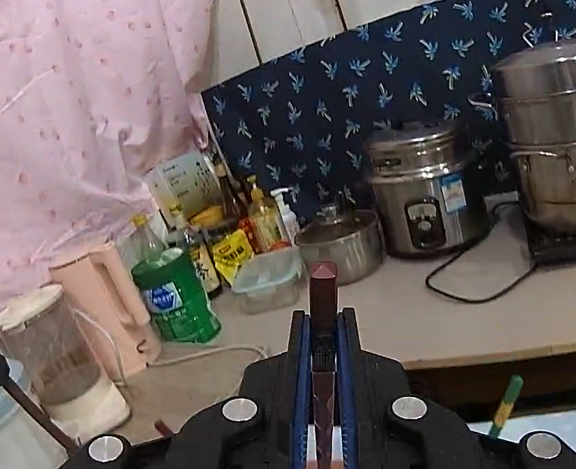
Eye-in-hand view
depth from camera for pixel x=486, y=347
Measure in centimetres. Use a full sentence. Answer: Pixel x=486, y=347 has a depth from the camera of 54.6 centimetres.
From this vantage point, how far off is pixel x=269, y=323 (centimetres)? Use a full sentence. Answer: The camera is separated from pixel x=269, y=323 by 83.8 centimetres.
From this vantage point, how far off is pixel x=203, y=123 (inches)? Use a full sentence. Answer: Measured from the camera, pixel x=203, y=123 is 50.0 inches away.
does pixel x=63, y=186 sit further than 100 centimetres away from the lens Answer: no
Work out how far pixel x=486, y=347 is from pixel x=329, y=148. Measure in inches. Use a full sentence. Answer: The 3D distance between pixel x=486, y=347 and pixel x=329, y=148 comes to 29.9 inches.
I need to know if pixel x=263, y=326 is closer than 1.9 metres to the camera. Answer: yes
